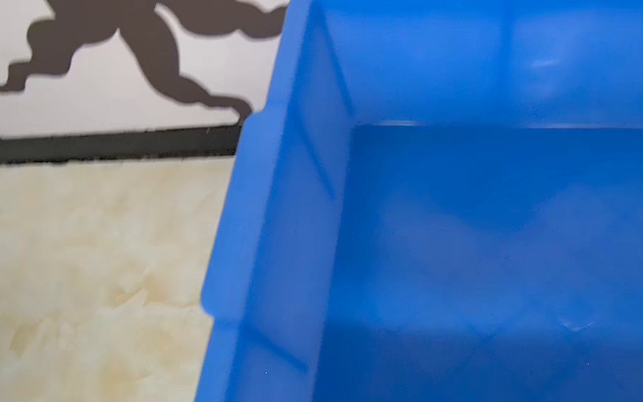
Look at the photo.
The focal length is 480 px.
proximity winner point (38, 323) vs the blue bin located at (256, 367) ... blue bin located at (256, 367)
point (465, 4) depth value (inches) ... 9.2
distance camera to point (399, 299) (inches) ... 10.4
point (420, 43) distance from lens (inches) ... 10.2
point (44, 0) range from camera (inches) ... 13.1
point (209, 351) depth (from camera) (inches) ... 7.0
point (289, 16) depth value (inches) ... 9.8
